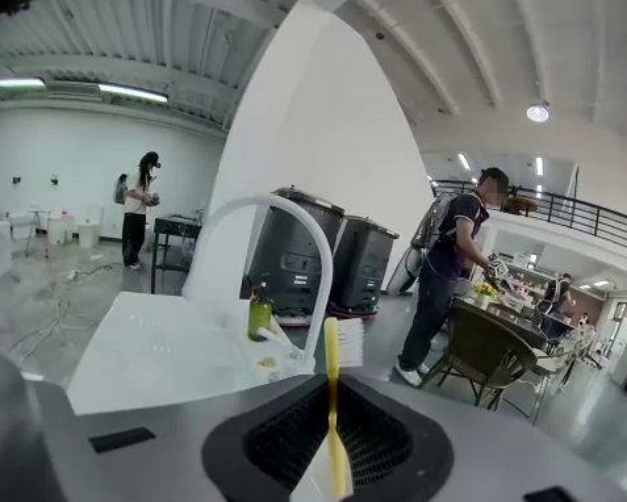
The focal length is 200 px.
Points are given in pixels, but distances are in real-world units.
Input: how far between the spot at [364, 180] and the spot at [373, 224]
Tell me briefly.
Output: Best guess: 0.70 m.
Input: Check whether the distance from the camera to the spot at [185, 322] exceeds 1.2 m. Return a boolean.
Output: false
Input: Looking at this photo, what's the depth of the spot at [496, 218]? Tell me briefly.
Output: The camera is 3.79 m from the spot at [496, 218].
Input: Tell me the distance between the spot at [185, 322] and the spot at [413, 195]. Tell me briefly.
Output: That's roughly 3.34 m.
